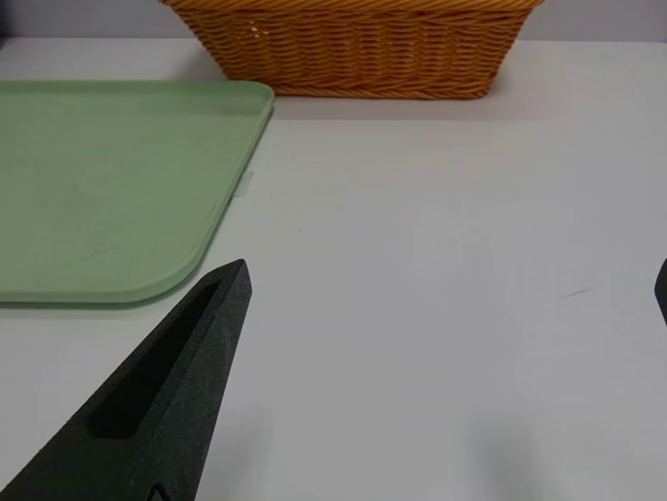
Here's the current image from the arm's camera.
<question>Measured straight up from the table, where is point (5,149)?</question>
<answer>Measured up from the table, point (5,149) is at 0.000 m.</answer>
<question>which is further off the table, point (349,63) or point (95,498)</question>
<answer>Of point (349,63) and point (95,498), point (95,498) is higher.</answer>
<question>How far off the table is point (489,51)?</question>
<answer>Relative to the table, the height of point (489,51) is 0.041 m.</answer>
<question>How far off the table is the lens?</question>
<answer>The camera is 0.180 m above the table.</answer>
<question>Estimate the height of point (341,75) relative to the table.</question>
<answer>Point (341,75) is 0.016 m above the table.</answer>
